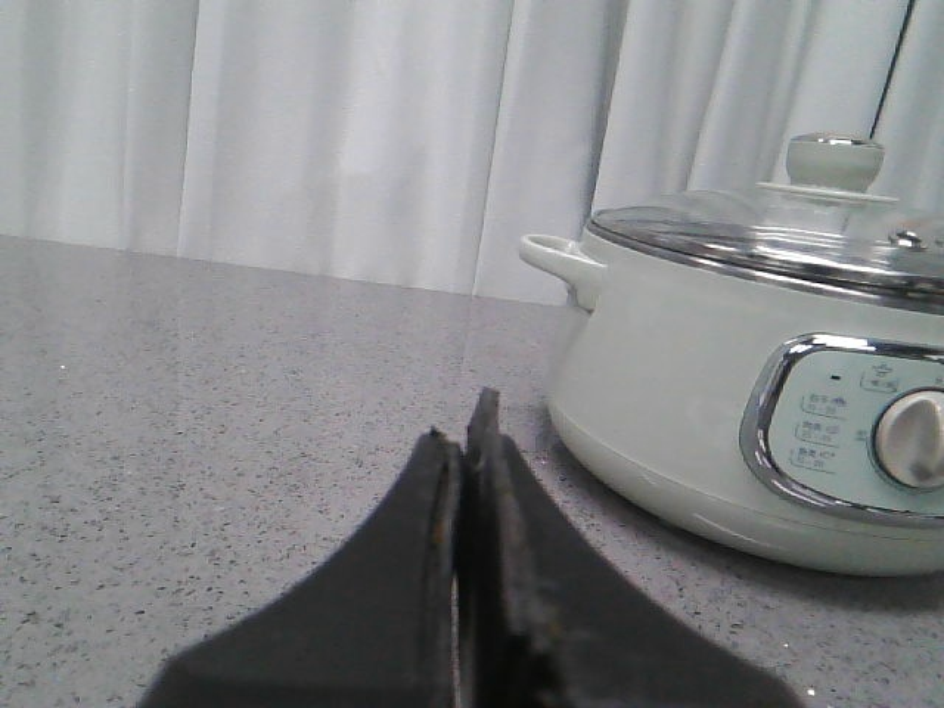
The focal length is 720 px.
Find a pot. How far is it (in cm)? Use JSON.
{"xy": [739, 400], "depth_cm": 30.3}
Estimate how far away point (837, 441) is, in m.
0.287
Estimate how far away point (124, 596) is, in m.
0.254
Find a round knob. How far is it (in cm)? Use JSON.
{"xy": [834, 160], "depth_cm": 36.5}
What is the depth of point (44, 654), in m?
0.224
